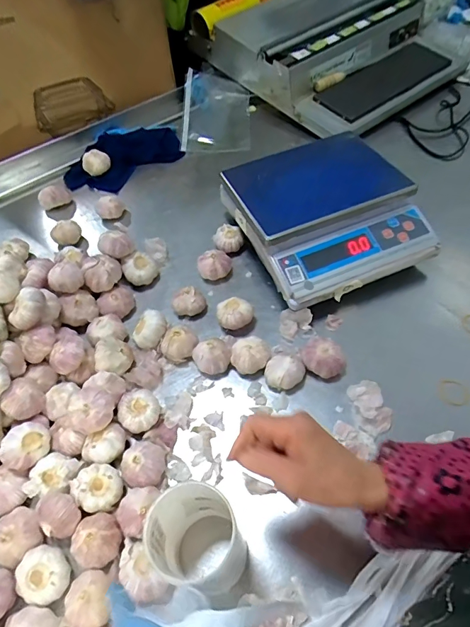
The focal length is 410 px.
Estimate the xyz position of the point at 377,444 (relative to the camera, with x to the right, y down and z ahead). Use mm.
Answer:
(188, 172, 537)

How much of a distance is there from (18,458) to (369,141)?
1092 mm

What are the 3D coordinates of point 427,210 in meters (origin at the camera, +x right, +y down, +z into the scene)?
(0.496, -0.266, 1.052)

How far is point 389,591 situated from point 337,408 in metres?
0.22

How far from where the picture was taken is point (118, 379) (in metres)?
0.60

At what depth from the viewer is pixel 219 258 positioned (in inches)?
28.94

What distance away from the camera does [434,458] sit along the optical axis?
357mm

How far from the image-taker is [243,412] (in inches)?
23.12

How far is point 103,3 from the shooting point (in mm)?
941

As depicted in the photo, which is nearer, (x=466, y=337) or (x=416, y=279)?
(x=466, y=337)

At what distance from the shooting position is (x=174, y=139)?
1.04 meters

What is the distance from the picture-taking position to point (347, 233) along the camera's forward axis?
2.248 feet

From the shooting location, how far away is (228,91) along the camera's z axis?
1133 millimetres

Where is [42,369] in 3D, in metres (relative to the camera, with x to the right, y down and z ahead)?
(-0.297, 0.086, 0.628)

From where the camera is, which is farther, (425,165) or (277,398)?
(425,165)

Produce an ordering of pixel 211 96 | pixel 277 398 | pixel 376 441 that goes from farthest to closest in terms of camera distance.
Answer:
pixel 211 96 > pixel 277 398 > pixel 376 441

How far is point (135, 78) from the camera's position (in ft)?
3.56

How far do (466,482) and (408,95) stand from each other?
3.556 ft

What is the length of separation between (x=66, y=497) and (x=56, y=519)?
0.081 feet

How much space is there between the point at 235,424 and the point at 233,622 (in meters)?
0.28

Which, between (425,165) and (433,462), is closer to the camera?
(433,462)

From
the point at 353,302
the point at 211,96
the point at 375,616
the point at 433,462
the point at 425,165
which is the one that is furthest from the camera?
the point at 211,96

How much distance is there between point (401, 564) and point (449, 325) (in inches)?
14.13
